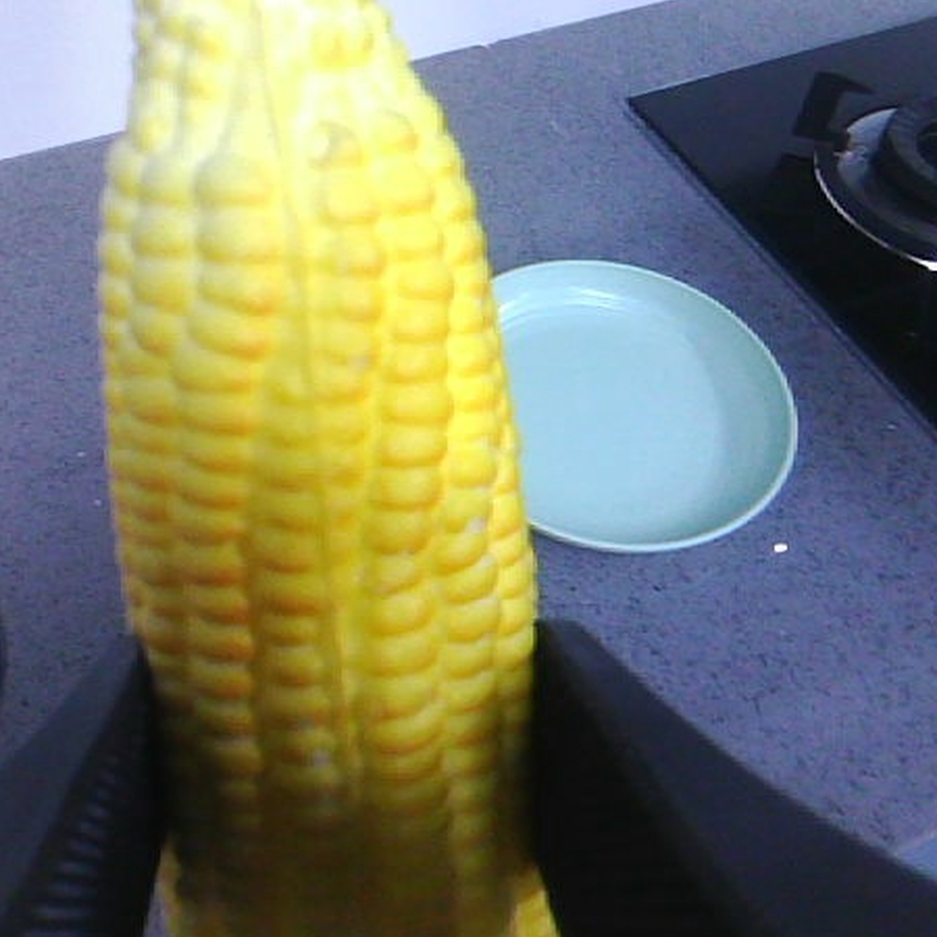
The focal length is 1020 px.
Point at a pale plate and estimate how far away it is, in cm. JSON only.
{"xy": [652, 404], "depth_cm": 53.5}
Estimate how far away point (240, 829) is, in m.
0.076
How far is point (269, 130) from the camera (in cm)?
8.5
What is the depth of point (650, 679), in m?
0.452
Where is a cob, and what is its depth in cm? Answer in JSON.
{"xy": [325, 546], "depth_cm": 9.0}
